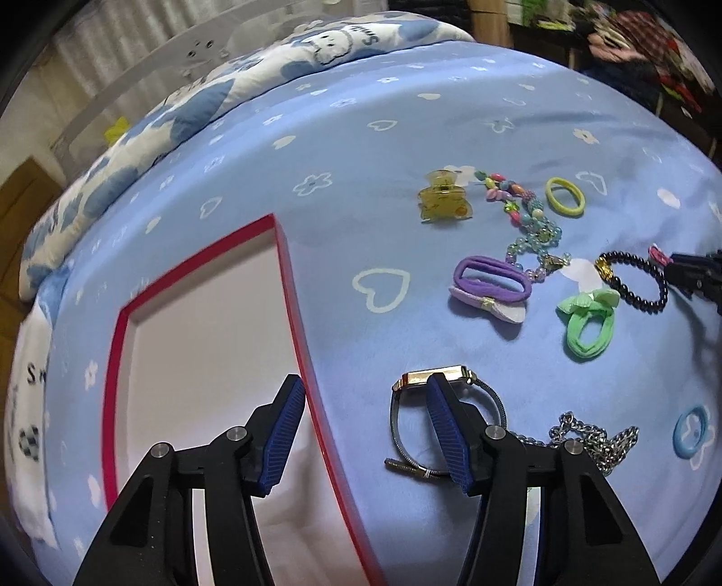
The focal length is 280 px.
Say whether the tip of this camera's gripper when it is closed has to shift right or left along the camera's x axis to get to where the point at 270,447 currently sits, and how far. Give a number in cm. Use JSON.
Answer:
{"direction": "left", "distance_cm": 2.8}

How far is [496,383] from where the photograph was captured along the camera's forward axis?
0.118 metres

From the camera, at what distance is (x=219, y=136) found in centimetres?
43.6

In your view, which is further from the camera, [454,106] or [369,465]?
[454,106]

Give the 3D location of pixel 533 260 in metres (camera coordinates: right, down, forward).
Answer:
(0.103, -0.030, 0.147)

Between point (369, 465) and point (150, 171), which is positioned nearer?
point (369, 465)

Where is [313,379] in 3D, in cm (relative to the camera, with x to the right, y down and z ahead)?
(-2.6, 3.6, 13.7)

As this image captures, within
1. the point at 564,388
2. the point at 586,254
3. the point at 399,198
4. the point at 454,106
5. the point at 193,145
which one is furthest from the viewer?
the point at 193,145

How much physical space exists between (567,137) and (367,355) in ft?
1.072

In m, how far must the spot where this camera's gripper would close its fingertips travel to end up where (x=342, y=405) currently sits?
0.017

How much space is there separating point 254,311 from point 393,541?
15.9cm

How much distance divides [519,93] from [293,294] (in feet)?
1.508

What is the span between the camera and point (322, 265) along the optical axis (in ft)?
0.601

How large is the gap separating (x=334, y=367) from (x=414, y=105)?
0.349 m

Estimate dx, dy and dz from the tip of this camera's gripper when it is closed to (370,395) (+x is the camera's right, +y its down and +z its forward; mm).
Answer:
(3, 7, 0)

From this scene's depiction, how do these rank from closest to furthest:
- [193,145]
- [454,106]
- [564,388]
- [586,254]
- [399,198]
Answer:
[564,388]
[586,254]
[399,198]
[454,106]
[193,145]

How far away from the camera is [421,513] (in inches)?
3.72

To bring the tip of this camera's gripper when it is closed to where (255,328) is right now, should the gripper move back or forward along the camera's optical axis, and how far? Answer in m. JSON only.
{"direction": "forward", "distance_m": 0.039}

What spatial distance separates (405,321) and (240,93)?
0.815 metres

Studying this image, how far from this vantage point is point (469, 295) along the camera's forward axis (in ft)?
0.461

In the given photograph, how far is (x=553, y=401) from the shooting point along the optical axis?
10.4cm

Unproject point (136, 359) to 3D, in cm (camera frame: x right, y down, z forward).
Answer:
(-21.0, 4.7, 18.9)

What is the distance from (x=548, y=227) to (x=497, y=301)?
0.079 meters

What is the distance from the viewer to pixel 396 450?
11.4 cm

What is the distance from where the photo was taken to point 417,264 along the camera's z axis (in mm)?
165

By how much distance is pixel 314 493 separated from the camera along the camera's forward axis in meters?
0.109
